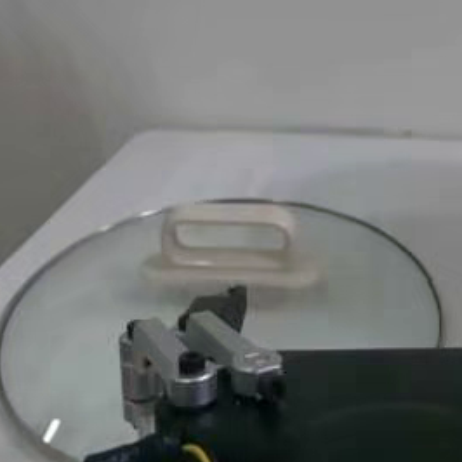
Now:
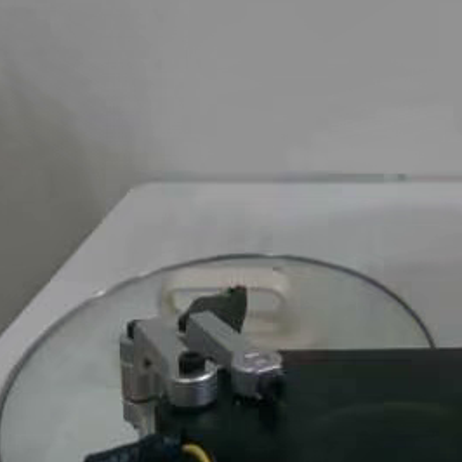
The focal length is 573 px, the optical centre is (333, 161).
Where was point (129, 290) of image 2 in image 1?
[131, 229]
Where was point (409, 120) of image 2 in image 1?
[418, 76]
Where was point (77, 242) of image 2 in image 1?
[79, 185]
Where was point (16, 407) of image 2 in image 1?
[16, 330]
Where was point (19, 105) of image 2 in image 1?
[24, 43]
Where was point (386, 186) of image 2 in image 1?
[392, 142]
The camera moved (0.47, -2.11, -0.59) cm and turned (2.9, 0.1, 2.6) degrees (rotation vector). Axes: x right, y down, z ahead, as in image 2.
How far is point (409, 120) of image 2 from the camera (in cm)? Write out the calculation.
Match in image 1: (418, 76)
Lens distortion: small
Without the rotation = (418, 76) rotated by (-2.9, -0.1, -2.6) degrees = (413, 102)
Shift in y = 102 - 120 = -18 px
Pixels from centre = 102 - 161 = -59 px
Depth = (focal length * move down - pixels from centre * move ahead) / shift = (573 * (-2.11) - (-59) * (-0.59)) / (-18) = (-1209.03 - 34.81) / (-18) = -1243.84 / (-18) = 69.1 cm
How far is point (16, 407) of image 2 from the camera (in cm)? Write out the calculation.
Match in image 1: (16, 330)
Lens distortion: small
Without the rotation = (16, 330) rotated by (-2.9, -0.1, -2.6) degrees = (18, 377)
Shift in y = 377 - 407 = -30 px
Pixels from centre = 377 - 161 = 216 px
Depth = (focal length * move down - pixels from centre * move ahead) / shift = (573 * (-2.11) - 216 * (-0.59)) / (-30) = (-1209.03 - (-127.44)) / (-30) = -1081.59 / (-30) = 36.1 cm
